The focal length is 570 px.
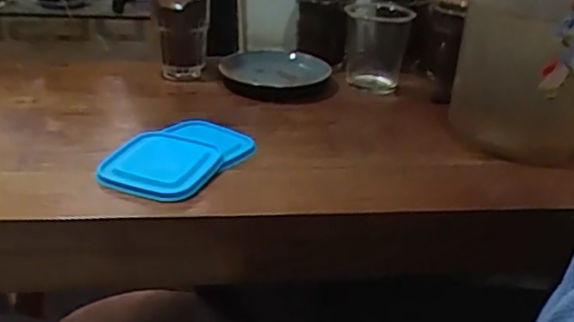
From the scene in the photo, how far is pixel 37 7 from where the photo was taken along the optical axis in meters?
0.787

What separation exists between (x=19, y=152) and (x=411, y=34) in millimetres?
498

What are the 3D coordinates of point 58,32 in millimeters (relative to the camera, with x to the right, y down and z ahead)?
(-334, -188, 835)

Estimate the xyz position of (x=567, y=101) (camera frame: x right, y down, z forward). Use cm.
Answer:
(27.2, -5.8, 55.5)

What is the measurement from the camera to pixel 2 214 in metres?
0.446

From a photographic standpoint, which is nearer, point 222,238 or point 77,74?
point 222,238

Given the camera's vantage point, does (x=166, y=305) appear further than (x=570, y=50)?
Yes

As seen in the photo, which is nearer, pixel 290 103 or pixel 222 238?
pixel 222 238

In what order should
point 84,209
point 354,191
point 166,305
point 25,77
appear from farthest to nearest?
1. point 166,305
2. point 25,77
3. point 354,191
4. point 84,209

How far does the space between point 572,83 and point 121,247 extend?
17.51 inches

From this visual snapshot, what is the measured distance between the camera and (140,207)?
46.9 cm

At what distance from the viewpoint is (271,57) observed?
2.673ft

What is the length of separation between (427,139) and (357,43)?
10.28 inches

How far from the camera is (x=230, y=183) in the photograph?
1.689 feet

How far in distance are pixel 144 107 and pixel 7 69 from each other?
196mm

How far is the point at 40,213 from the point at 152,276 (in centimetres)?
11.7

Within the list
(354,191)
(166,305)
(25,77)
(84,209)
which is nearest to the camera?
(84,209)

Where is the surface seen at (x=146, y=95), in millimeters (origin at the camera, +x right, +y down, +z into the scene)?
(-171, -80, 699)

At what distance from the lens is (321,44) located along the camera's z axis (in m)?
0.824

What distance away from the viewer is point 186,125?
59.0cm

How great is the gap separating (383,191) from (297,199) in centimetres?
8.7

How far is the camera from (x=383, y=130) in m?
0.651

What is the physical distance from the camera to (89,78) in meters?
0.694
